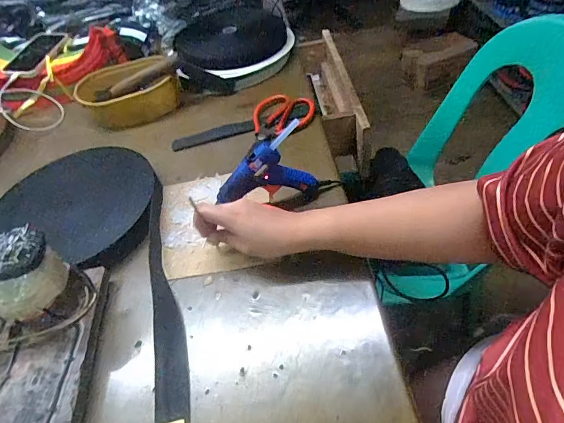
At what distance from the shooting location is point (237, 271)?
1.512 ft

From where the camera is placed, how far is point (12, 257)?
0.357 metres

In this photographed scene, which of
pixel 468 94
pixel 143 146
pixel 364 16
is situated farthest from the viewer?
pixel 364 16

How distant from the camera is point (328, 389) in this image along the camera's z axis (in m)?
0.359

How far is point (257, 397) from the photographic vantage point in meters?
0.361

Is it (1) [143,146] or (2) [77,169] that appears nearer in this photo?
(2) [77,169]

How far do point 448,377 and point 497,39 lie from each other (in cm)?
60.3

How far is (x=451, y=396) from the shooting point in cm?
43.7

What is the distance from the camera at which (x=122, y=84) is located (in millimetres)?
682

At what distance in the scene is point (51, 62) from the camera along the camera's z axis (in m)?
0.732

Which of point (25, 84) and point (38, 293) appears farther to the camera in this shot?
point (25, 84)

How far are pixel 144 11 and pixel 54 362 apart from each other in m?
0.723

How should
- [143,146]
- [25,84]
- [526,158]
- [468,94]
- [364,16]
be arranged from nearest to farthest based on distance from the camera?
[526,158]
[143,146]
[25,84]
[468,94]
[364,16]

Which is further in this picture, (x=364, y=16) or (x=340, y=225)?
(x=364, y=16)

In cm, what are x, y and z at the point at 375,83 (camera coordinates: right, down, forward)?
(38.1, -52.2, 159.7)

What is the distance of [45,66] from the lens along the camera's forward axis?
0.730 m

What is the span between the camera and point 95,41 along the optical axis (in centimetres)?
69.4

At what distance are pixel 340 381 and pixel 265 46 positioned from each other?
782 millimetres

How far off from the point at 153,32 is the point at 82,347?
71.3 cm

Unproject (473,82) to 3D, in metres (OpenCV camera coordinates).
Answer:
(0.387, -0.259, 0.788)

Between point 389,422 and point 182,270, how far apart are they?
0.932ft

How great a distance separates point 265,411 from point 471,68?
74.4 cm

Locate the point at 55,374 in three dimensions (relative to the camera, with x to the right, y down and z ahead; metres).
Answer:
(-0.223, 0.160, 0.373)
